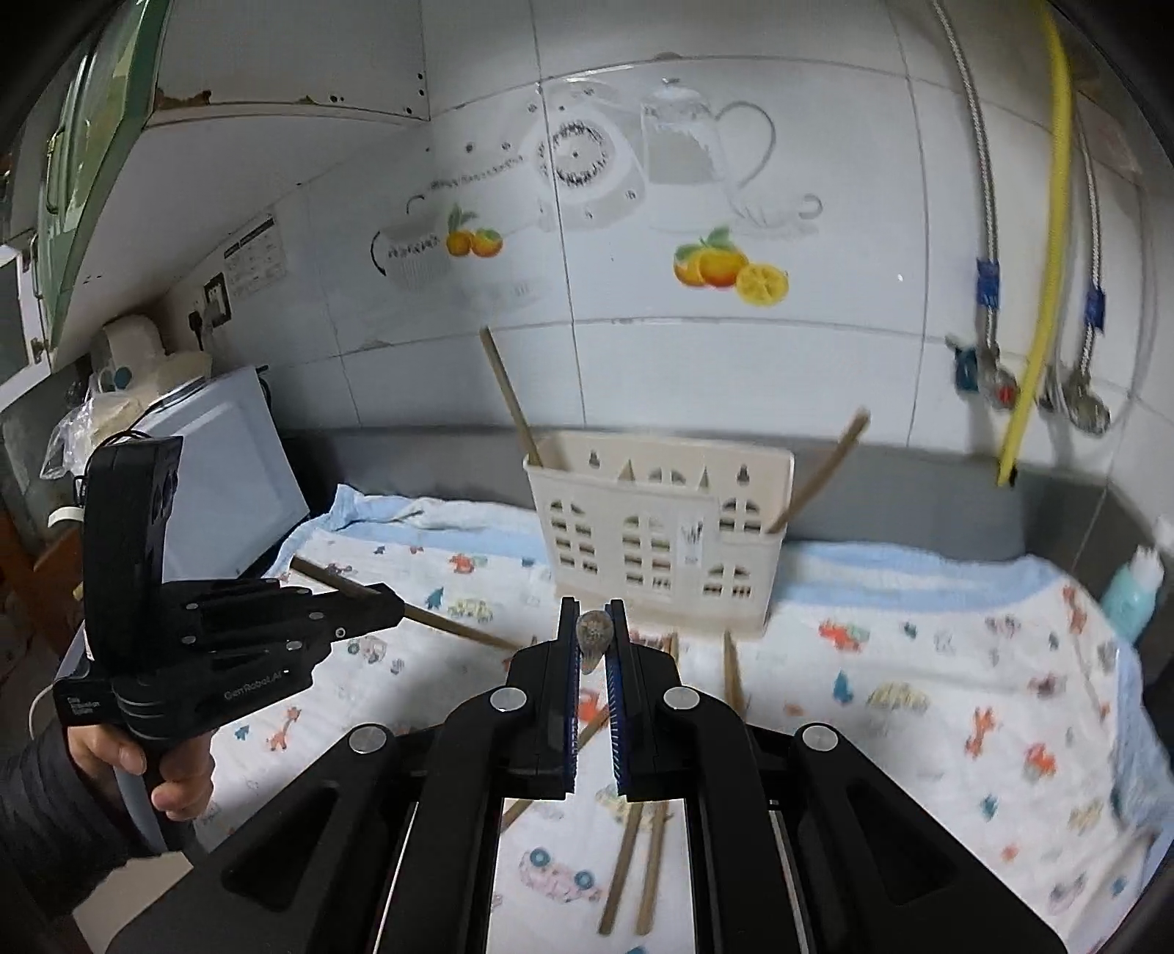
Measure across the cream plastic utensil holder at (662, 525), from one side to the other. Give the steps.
True span: about 14.1 cm
Edges: (639, 610), (663, 438)
Span in pixels = sqrt((663 - 639)^2 + (610 - 438)^2) = 174 px
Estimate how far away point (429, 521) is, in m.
0.526
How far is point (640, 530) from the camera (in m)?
0.319
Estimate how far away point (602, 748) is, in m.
0.280
